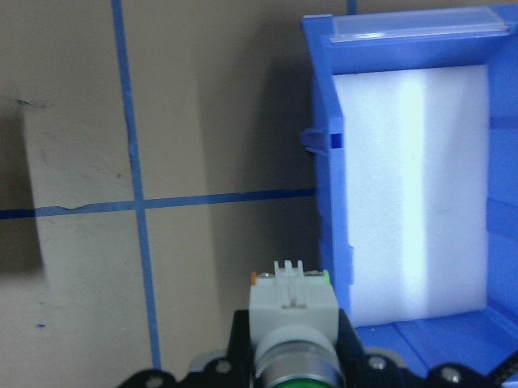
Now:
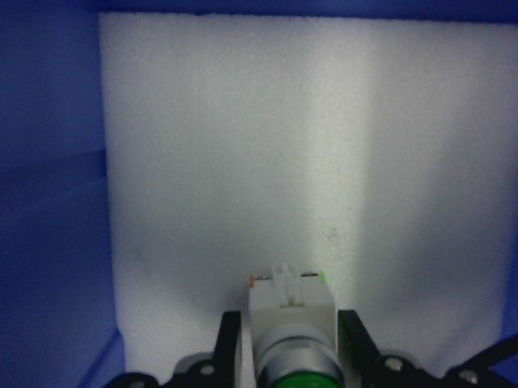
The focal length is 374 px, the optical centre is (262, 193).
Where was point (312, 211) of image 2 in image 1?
[401, 150]
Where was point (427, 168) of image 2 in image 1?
[448, 126]
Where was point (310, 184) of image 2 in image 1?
[399, 138]
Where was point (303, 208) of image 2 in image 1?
[397, 149]
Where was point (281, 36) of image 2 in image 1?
[383, 77]
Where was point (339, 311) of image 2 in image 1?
on the gripper
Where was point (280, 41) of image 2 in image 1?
[383, 79]
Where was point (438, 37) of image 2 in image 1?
[446, 71]
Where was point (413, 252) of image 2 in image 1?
[446, 164]
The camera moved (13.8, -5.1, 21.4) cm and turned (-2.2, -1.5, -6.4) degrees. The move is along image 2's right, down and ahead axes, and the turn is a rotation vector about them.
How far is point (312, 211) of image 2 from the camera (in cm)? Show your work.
Match in image 1: (401, 150)
Lens distortion: small
Without the rotation = (401, 150) rotated by (2.2, 1.5, 6.4) degrees = (418, 151)
Disparity in x = 418 - 312 = 106 px
Pixels from centre = 418 - 262 = 156 px
Depth = (focal length * move right - pixels from centre * move ahead) / disparity = (374 * 13.8 - 156 * 21.4) / 106 = (5161.2 - 3338.4) / 106 = 1822.8 / 106 = 17.2 cm
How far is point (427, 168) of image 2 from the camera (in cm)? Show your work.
Match in image 1: (448, 126)
Lens distortion: small
Without the rotation = (448, 126) rotated by (2.2, 1.5, 6.4) degrees = (469, 132)
Disparity in x = 469 - 427 = 42 px
Pixels from centre = 469 - 262 = 207 px
Depth = (focal length * move right - pixels from centre * move ahead) / disparity = (374 * 13.8 - 207 * 21.4) / 42 = (5161.2 - 4429.8) / 42 = 731.4 / 42 = 17.4 cm
